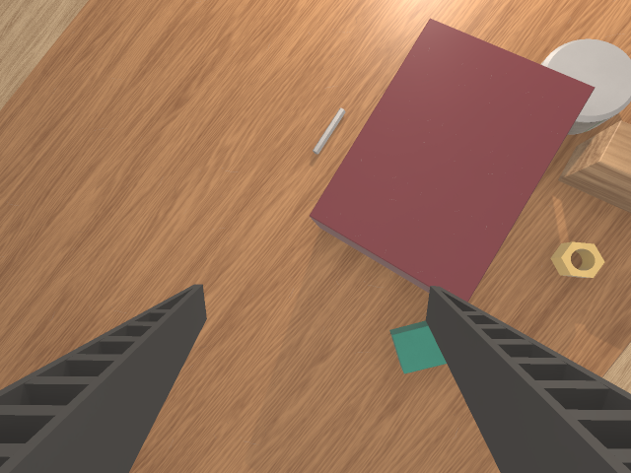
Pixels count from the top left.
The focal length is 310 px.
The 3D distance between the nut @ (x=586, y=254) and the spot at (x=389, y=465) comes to 284 millimetres.
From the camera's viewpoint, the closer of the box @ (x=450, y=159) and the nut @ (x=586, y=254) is the box.
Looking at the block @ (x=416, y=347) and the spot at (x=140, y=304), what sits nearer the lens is the block @ (x=416, y=347).
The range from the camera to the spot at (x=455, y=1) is 354 millimetres.
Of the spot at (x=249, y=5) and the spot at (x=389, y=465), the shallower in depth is the spot at (x=389, y=465).
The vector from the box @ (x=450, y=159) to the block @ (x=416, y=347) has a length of 175 millimetres.
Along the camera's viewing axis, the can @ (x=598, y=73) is 290 millimetres out.
